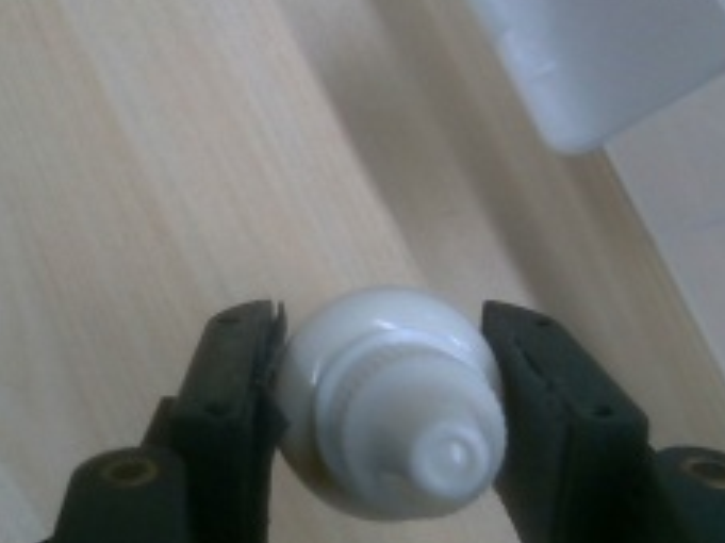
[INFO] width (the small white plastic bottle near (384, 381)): 2.7 centimetres
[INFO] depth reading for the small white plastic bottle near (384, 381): 7.8 centimetres
